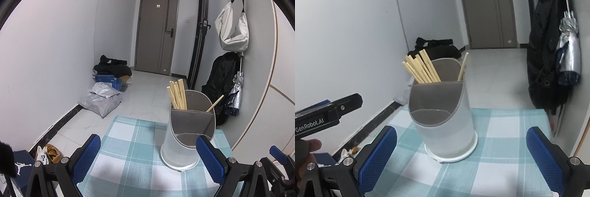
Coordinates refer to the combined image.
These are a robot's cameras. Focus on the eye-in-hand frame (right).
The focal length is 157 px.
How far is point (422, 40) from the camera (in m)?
1.614
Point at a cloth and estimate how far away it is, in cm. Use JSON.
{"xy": [496, 159], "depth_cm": 27.0}
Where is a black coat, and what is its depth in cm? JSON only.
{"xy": [544, 58], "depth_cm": 47.0}
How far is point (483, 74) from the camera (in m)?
1.722
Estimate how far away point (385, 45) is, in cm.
120.0
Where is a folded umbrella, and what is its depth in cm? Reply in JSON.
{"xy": [568, 48], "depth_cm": 37.1}
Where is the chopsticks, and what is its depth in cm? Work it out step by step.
Pixel: (421, 68)
Edges: (411, 75), (432, 64)
Apparent size = sqrt((432 - 411)^2 + (75 - 64)^2) = 24 px
True size ≈ 4.8 cm
Distance from the camera = focal length * true size / apparent size = 157 * 4.8 / 24 = 31.4 cm
